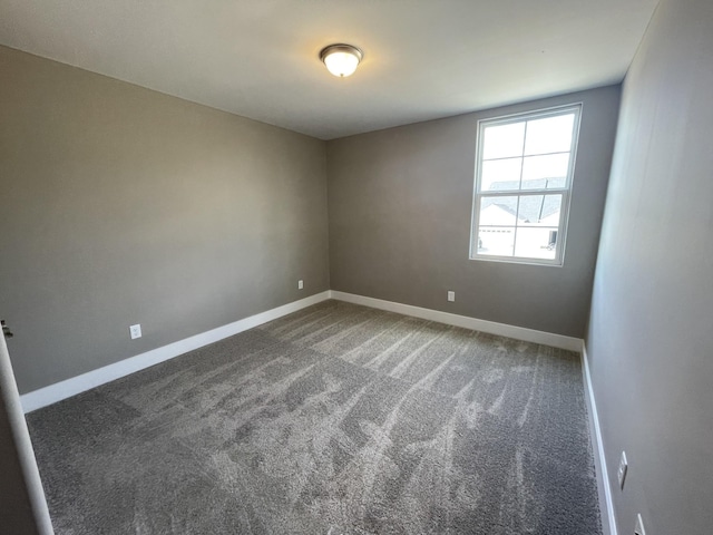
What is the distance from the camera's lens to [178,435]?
1852mm

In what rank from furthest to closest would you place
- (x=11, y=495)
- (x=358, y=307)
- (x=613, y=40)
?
(x=358, y=307) → (x=613, y=40) → (x=11, y=495)

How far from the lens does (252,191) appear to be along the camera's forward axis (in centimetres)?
342

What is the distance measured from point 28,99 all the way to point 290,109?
1.93m

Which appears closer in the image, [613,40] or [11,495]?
[11,495]

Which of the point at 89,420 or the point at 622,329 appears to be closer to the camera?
the point at 622,329

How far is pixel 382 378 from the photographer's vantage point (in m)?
2.46

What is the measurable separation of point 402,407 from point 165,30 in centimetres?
284

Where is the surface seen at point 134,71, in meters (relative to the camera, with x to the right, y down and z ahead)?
(-1.69, -1.49, 2.20)

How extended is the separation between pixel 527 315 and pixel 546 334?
0.25 metres

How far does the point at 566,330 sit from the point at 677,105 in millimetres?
2437

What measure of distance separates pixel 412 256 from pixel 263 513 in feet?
9.94

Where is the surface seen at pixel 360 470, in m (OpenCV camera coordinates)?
(0.02, 1.11, 1.58)

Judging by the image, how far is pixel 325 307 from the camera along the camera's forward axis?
434cm

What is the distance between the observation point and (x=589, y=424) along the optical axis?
191 centimetres

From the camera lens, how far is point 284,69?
7.11 ft

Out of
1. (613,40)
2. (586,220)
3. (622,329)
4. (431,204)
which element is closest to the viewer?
(622,329)

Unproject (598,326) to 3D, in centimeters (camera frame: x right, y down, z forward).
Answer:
(176, 42, 209)

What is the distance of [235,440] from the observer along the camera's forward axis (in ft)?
5.91

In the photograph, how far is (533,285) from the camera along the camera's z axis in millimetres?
3053

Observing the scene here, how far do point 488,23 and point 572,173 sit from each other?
5.71 ft

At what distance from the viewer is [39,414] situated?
6.78ft

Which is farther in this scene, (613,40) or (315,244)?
(315,244)
